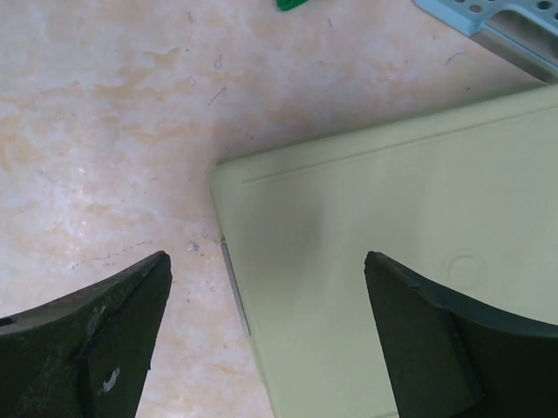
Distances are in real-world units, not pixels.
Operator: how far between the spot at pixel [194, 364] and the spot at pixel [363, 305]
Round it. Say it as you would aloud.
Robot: seventeen centimetres
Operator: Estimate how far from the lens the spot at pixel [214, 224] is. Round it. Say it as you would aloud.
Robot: twenty-seven centimetres
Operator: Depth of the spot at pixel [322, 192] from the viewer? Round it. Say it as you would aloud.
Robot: nineteen centimetres
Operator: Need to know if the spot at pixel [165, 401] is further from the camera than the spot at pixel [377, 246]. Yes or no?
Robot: yes
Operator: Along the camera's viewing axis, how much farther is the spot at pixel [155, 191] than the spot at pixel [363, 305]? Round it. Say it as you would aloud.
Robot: seven centimetres
